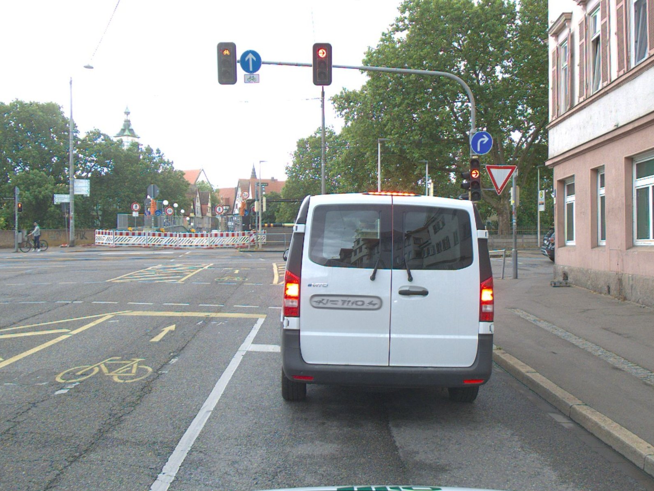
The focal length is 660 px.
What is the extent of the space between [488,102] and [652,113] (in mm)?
32569

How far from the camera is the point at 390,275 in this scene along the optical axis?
540 centimetres

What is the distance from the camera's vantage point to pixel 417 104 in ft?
136

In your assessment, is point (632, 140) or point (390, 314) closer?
point (390, 314)

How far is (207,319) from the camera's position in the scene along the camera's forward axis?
11466 millimetres

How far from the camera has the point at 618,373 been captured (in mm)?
7134

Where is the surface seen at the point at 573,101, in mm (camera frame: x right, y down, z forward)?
(6525, -3641, 17226)

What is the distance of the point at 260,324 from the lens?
11.0m

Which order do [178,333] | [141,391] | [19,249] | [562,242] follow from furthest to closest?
[19,249], [562,242], [178,333], [141,391]

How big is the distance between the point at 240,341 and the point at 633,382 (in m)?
5.08

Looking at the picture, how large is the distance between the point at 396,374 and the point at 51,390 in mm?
3421

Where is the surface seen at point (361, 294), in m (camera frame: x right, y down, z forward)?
(0.28, 0.38, 5.43)

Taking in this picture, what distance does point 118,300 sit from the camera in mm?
13674

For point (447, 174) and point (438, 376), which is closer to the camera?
point (438, 376)

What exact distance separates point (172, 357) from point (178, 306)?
4932mm

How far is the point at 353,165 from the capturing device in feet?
157

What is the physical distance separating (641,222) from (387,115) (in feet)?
98.5

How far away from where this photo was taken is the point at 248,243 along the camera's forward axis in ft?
155

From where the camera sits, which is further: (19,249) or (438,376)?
(19,249)

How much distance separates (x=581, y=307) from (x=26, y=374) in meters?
10.1

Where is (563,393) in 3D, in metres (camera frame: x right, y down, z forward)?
(2.27, 1.34, 6.23)

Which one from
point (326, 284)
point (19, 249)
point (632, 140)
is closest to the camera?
point (326, 284)

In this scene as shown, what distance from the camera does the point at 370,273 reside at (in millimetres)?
5417
